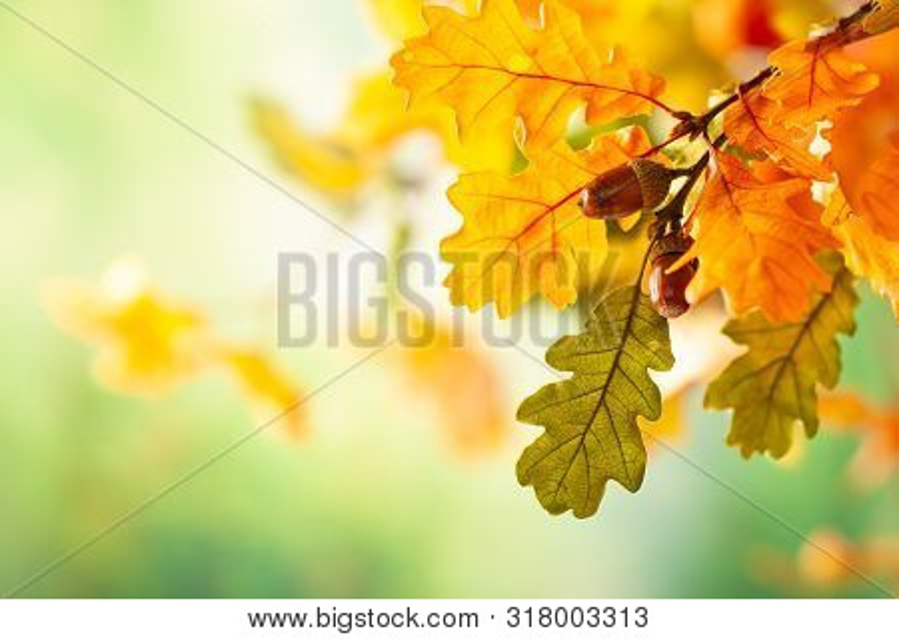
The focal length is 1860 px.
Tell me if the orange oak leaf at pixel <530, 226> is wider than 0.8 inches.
yes
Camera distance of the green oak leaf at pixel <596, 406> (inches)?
23.3 inches
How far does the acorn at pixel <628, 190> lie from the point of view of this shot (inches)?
21.3 inches
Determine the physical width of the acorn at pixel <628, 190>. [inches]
0.6 inches
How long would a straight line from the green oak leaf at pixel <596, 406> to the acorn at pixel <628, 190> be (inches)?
3.2 inches
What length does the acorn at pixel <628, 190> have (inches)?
1.2 inches
